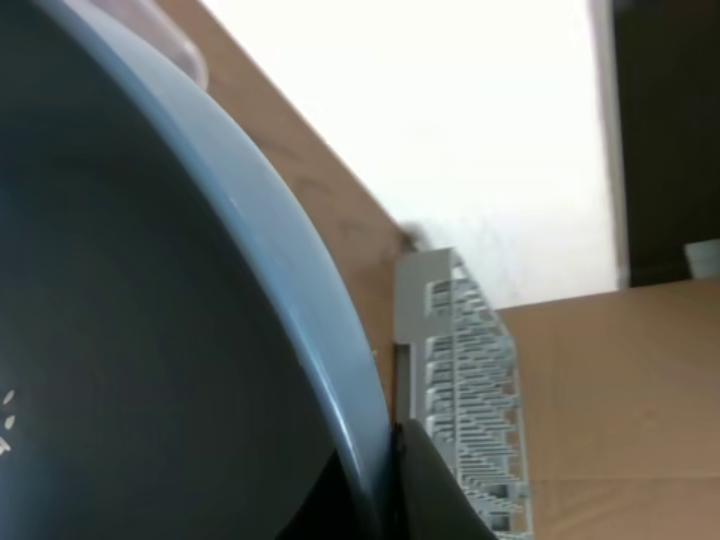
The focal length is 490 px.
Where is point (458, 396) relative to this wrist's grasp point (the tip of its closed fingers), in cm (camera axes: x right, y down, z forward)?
(14.1, 15.2, 61.2)

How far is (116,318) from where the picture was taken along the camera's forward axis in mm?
134

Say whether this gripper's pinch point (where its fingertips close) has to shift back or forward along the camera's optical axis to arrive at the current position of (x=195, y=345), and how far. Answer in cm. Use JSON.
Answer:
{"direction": "forward", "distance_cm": 3.0}

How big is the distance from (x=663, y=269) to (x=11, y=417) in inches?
48.55

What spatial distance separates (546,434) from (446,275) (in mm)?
571

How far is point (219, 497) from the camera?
0.428 ft

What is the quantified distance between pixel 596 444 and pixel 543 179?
2.161 feet

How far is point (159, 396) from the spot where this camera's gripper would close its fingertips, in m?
0.070

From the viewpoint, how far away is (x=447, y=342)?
749mm

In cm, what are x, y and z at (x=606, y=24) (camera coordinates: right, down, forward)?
(27.2, -27.0, 52.3)

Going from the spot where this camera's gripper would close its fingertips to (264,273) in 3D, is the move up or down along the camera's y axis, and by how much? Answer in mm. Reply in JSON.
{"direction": "up", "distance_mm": 33}

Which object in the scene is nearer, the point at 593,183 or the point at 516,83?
the point at 516,83

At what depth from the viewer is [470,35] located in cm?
53.3

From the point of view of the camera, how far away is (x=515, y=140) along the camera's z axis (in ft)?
2.262

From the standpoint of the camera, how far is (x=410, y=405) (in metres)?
0.717

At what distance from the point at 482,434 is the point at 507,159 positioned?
465 mm

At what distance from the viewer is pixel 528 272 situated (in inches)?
42.72

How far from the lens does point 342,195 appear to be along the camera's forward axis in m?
0.719

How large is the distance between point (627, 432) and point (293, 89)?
99.9cm

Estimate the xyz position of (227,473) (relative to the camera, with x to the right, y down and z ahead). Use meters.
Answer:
(-0.035, 0.053, 0.128)

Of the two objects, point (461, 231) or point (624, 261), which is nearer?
point (461, 231)

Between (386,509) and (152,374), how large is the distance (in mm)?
93

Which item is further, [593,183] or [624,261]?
[624,261]

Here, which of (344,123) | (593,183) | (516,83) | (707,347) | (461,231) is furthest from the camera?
(707,347)

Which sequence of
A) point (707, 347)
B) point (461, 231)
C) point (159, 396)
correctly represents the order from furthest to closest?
point (707, 347) → point (461, 231) → point (159, 396)

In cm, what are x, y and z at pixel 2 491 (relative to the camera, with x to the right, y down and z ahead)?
(-10.6, 6.5, 14.6)

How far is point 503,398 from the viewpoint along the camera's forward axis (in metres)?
1.065
